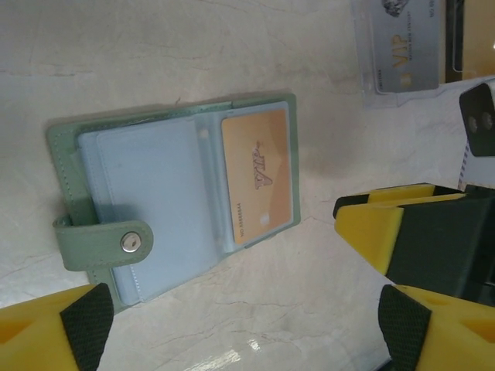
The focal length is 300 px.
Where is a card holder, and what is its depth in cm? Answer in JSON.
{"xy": [148, 171], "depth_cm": 15.7}
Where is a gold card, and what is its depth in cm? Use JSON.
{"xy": [255, 138], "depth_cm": 20.1}
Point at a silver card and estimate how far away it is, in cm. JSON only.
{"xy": [404, 25], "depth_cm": 24.9}
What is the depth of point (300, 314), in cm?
28.8
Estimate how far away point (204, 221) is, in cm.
18.3
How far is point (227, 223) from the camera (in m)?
0.20
